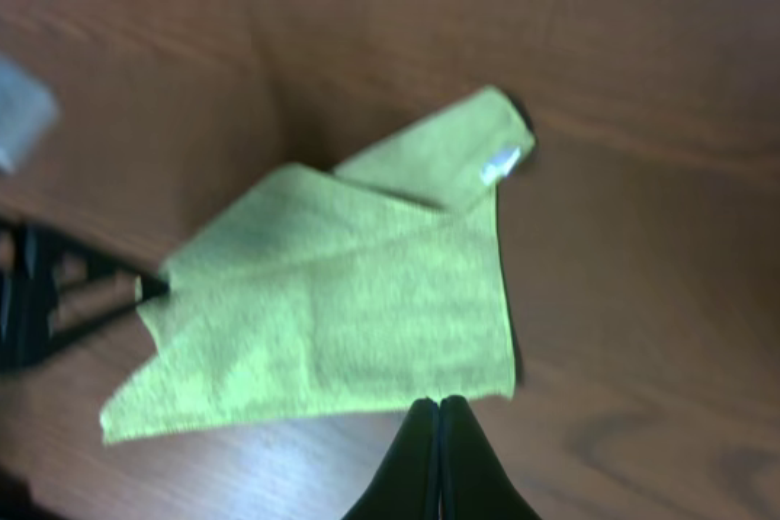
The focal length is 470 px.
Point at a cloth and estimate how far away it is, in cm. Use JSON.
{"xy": [331, 313], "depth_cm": 35.6}
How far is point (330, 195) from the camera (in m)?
0.378
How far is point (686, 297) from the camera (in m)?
0.326
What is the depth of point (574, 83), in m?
0.373
